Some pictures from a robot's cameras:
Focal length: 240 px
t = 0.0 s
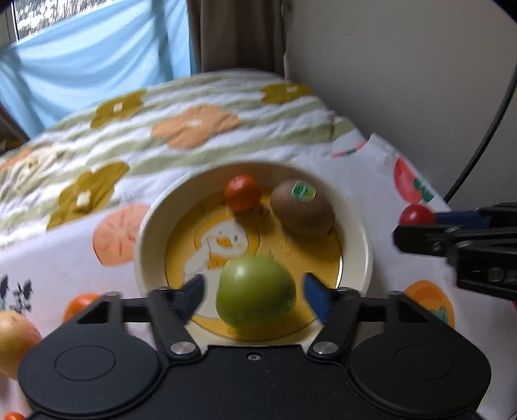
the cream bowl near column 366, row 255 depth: 18 centimetres
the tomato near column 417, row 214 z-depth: 13 centimetres
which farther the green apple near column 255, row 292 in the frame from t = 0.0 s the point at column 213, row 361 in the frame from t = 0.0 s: the green apple near column 255, row 292 in the frame from t = 0.0 s
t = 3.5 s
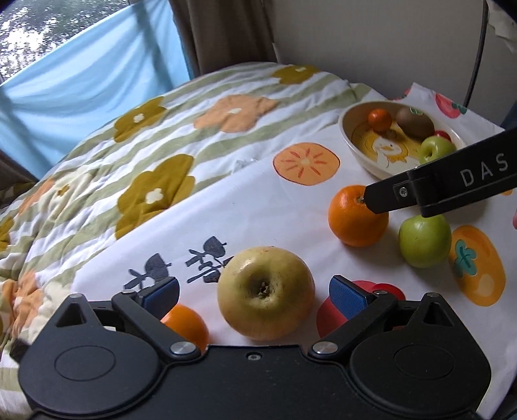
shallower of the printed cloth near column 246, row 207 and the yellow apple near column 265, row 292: the yellow apple
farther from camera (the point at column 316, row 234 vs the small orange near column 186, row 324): the point at column 316, row 234
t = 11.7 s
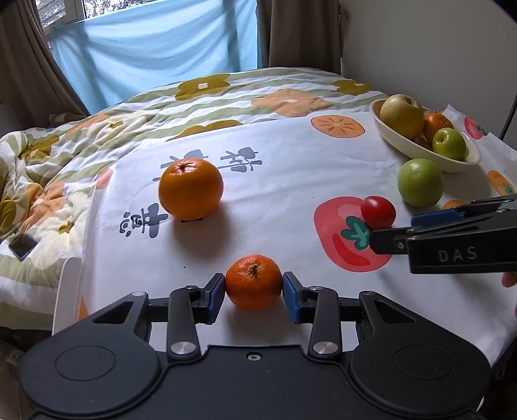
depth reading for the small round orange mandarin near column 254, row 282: 14 centimetres
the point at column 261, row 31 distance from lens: 114 centimetres
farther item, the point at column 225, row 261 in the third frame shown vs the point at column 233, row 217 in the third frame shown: the point at column 233, row 217 in the third frame shown
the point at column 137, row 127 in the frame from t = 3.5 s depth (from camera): 88 centimetres
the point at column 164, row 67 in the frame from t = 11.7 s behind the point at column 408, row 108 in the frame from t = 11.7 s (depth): 96 centimetres
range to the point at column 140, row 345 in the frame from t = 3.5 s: 6 centimetres
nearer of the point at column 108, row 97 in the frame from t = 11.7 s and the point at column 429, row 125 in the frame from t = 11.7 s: the point at column 429, row 125 in the frame from t = 11.7 s
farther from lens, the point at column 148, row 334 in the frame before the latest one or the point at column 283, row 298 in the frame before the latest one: the point at column 283, row 298 in the frame before the latest one
